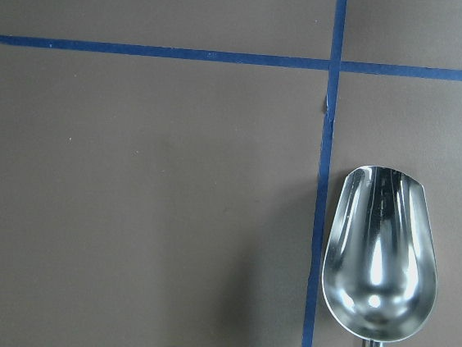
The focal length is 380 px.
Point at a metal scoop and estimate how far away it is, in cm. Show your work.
Location: (380, 262)
Opposite edges: (326, 249), (436, 264)
Span in the image = sqrt((436 - 326)^2 + (264 - 249)^2) = 111 px
Actual span ≈ 9.7 cm
Depth = focal length * actual span / span in the image = 380 * 9.7 / 111 = 33.2 cm
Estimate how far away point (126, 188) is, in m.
0.379
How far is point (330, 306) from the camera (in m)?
0.329
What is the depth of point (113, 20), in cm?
37.9
